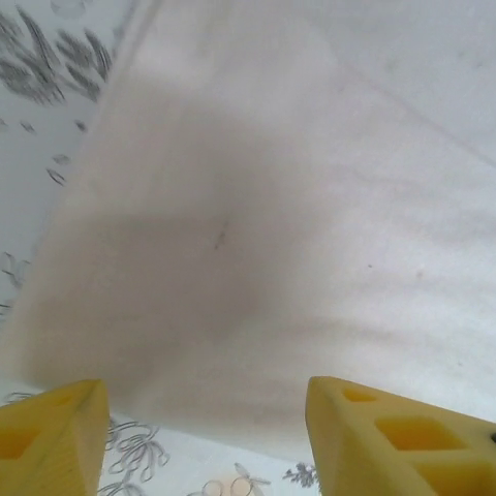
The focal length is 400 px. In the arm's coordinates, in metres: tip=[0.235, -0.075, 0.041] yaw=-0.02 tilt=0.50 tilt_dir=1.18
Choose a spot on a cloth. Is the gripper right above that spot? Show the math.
Cloth: pixel (266, 227)
Where the gripper would land: (188, 363)
Error right in the image ≈ 0.024 m
Error up in the image ≈ 0.040 m
Image right, in the arm's axes = (cos(yaw), sin(yaw)) = (cos(-0.02), sin(-0.02)) = (1.000, -0.020)
Image up, in the arm's axes = (-sin(yaw), cos(yaw)) = (0.020, 1.000)
Move = error right · image right + error up · image up = 0.024 · (1.000, -0.020) + 0.040 · (0.020, 1.000) = (0.025, 0.040) m
Goal = tip + move = (0.235, -0.075) + (0.025, 0.040) = (0.260, -0.035) m
Length of the move = √(0.025² + 0.040²) = 0.047 m
Lined up (within 0.02 m)? 0.047 ≥ 0.02, so no
